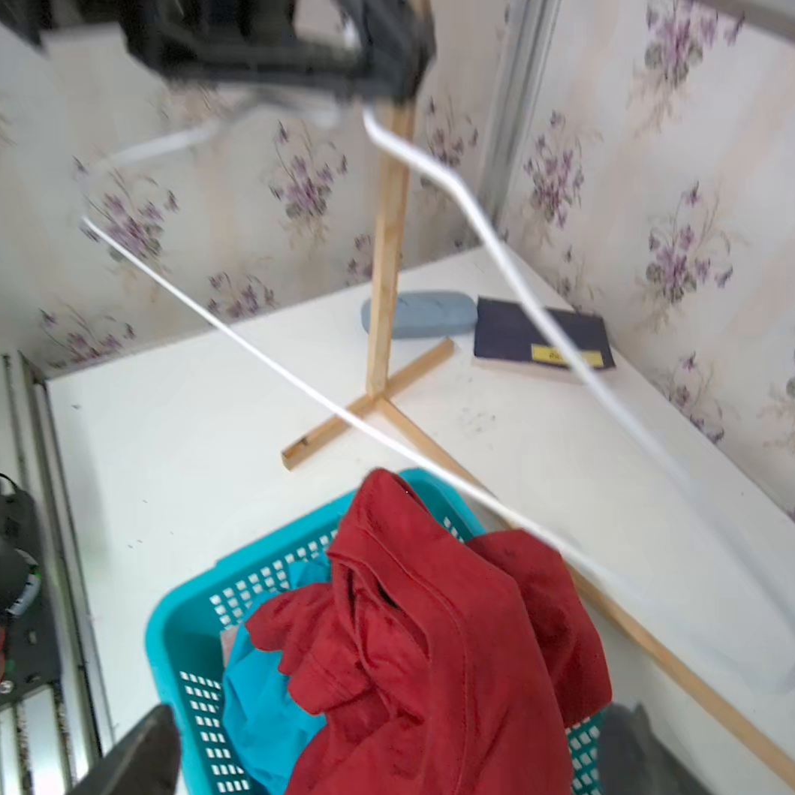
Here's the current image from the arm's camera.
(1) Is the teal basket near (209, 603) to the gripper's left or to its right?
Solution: Left.
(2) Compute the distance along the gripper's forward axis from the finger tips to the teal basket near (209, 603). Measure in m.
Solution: 0.234 meters.
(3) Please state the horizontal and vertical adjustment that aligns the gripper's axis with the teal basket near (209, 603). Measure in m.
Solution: Left: 0.136 meters, down: 0.187 meters.
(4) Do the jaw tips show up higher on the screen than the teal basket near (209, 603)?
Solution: No.
